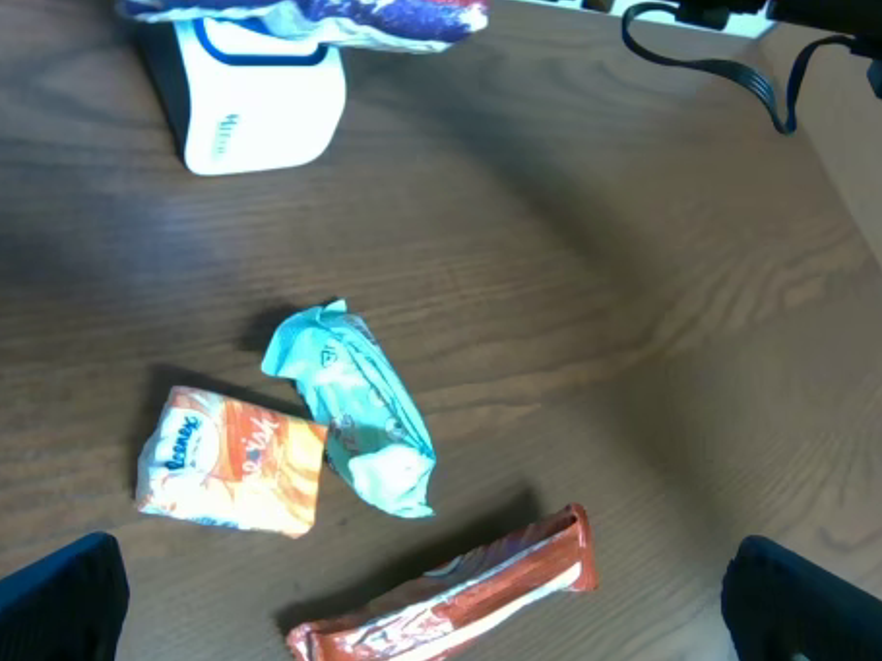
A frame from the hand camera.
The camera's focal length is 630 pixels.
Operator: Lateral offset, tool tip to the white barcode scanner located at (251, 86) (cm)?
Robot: It's 8.5cm left.
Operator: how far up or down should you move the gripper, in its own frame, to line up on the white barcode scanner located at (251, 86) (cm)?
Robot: Shift 5.2cm up.
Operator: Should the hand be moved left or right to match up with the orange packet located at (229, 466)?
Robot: The answer is left.
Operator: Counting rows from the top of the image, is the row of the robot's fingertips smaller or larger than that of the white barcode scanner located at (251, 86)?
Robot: The row number is larger for the robot's fingertips.
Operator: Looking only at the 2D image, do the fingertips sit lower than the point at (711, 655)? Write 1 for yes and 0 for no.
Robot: 0.
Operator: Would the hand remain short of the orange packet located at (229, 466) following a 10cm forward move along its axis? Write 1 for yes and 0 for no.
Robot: 1
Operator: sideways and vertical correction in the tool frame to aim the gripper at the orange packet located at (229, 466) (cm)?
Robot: The gripper should go 8.2cm left and 9.2cm down.
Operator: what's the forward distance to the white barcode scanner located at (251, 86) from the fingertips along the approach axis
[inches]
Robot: Approx. 10.5in.
